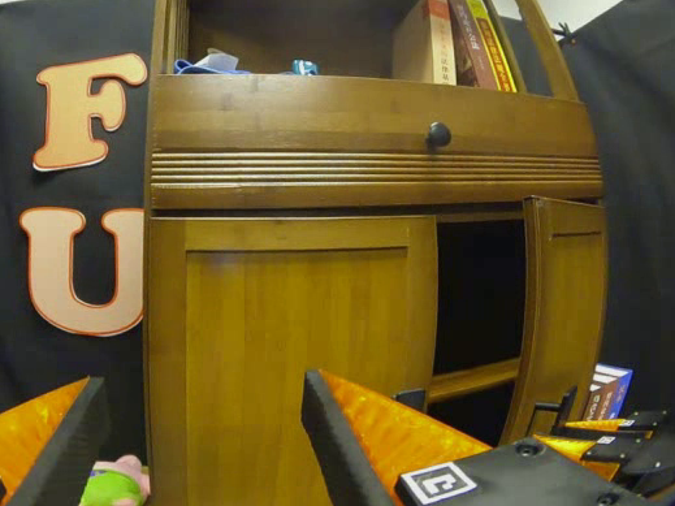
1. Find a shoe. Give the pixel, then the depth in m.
Can't see any shoe
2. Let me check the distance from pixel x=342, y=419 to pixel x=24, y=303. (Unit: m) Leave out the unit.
0.842
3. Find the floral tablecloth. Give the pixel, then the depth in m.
Not in the image
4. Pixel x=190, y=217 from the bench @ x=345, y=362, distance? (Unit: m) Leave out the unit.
No bench visible
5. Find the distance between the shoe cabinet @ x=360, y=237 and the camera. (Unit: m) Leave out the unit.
0.388
